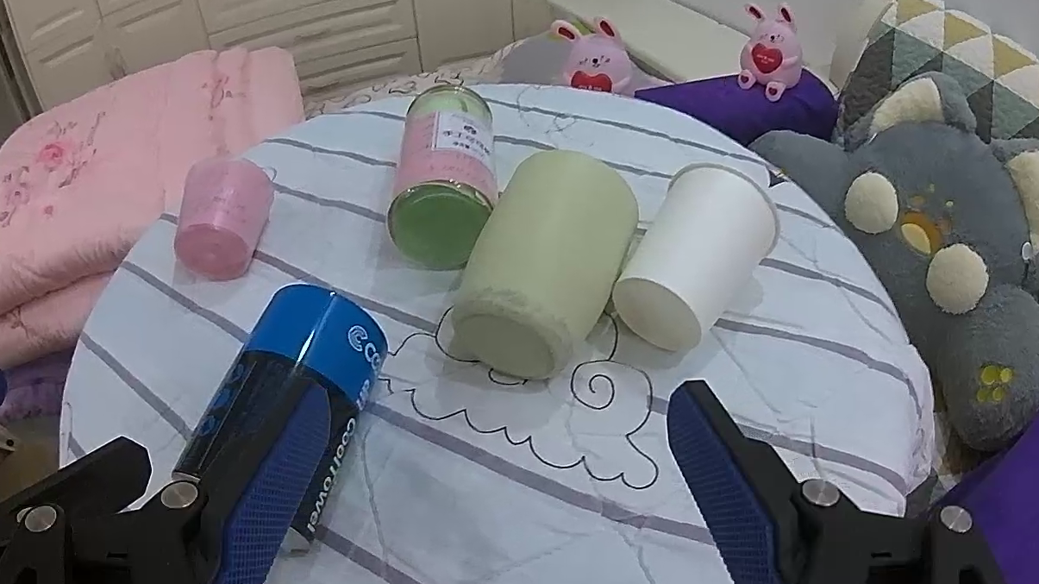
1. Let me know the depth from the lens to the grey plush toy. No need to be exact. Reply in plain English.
It's about 20 in away.
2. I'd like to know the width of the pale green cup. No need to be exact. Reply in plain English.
Looks like 3 in.
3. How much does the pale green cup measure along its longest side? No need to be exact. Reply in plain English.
Roughly 5 in at its longest.
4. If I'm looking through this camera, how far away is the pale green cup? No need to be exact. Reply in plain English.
Roughly 9 in from the viewpoint.
